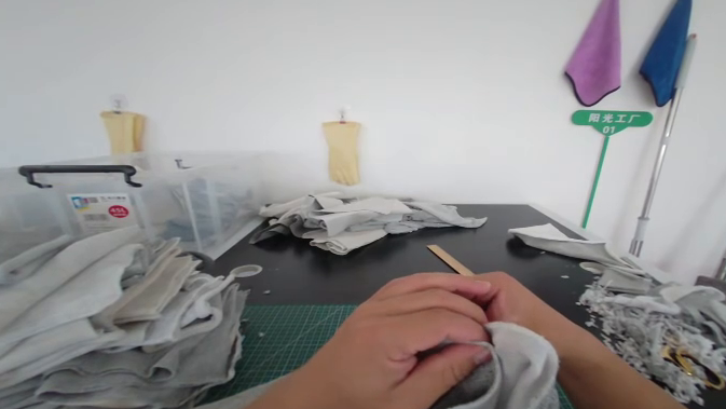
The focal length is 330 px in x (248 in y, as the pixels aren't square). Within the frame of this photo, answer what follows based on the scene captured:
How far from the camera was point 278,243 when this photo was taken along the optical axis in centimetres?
100.7

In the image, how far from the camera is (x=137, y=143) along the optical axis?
1382 mm

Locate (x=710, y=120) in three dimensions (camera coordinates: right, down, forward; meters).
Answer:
(1.387, -0.443, 1.124)

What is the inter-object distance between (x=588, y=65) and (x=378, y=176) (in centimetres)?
89.8

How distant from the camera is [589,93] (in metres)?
1.078

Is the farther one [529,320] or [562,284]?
[562,284]

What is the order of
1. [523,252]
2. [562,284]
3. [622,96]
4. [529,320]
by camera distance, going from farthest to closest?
[622,96] → [523,252] → [562,284] → [529,320]

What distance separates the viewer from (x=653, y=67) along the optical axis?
1014 mm

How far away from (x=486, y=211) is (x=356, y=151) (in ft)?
1.891

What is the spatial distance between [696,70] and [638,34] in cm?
31.3

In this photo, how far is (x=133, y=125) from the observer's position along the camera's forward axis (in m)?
1.367

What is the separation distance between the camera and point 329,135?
1.278 metres

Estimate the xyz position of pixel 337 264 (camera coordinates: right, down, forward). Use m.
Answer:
(-0.058, 0.206, 0.872)

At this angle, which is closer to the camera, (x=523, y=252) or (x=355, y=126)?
(x=523, y=252)

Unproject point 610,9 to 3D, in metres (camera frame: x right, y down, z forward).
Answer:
(0.803, -0.842, 0.965)

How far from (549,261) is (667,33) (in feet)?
3.687

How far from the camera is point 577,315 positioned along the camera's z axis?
520 mm

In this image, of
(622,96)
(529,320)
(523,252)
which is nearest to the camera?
(529,320)

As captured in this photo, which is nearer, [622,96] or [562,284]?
[562,284]

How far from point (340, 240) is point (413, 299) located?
670 mm

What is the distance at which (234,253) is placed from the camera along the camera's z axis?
3.005 feet

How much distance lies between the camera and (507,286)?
21.9 centimetres

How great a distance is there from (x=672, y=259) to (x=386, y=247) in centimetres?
139.4
